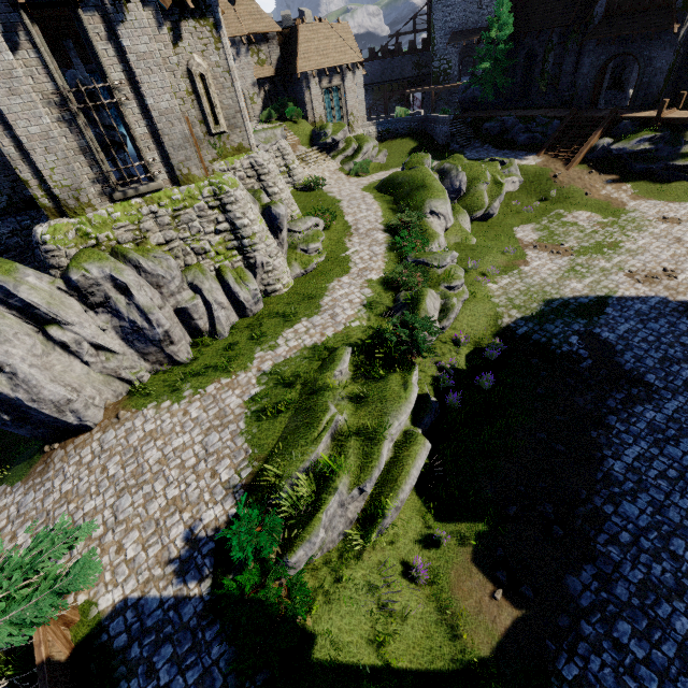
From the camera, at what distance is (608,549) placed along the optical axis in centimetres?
876

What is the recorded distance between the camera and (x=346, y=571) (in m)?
8.15

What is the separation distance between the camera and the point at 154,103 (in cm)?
1165

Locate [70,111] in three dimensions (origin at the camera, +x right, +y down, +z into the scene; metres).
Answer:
(-8.54, -7.27, 10.74)

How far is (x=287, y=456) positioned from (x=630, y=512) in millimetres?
9383

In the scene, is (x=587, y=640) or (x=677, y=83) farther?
(x=677, y=83)

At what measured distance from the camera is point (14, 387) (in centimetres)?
1012

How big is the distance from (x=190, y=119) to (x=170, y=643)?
1572cm

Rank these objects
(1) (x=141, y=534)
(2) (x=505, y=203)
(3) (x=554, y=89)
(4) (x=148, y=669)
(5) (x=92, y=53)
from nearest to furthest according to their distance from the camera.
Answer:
(4) (x=148, y=669) → (1) (x=141, y=534) → (5) (x=92, y=53) → (2) (x=505, y=203) → (3) (x=554, y=89)

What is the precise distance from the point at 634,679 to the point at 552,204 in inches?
1027

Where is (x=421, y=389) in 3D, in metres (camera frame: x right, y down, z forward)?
(2.77, 1.63, 12.24)

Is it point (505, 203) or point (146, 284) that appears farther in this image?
point (505, 203)

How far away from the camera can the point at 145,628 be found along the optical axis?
7.80 meters

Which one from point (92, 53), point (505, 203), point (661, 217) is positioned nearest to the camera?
point (92, 53)

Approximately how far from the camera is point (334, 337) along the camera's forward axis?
43.6ft

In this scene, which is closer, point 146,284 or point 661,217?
point 146,284

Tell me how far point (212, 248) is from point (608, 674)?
17.0 meters

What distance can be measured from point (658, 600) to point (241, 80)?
40292 mm

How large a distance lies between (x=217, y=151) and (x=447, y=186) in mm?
15931

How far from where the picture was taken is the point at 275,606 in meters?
7.28

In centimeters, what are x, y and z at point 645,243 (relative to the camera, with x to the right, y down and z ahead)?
(1689, -563, 1927)

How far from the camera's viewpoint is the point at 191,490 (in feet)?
31.1

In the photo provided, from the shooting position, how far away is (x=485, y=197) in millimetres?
23859
